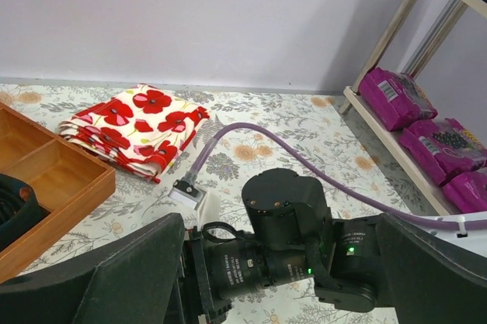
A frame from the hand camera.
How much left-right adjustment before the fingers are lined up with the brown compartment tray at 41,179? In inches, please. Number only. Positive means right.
-12.7
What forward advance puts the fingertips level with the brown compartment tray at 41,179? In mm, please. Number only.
193
